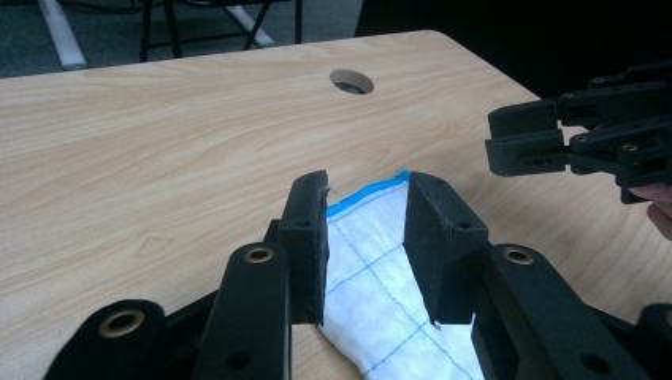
Q1. Quick one: depth of the surface at <587, 117>?
[A] 21.2cm
[B] 62.6cm
[C] 107.4cm
[D] 36.4cm
A1. A

Q2. Need to know if the cloth at pixel <381, 292> is further from the camera than the surface at <408, 151>.
[A] Yes
[B] No
A2. B

Q3. dist the surface at <373, 165> to the cloth at pixel <381, 292>?
[A] 23.6cm
[B] 6.2cm
[C] 12.1cm
[D] 45.9cm
A3. C

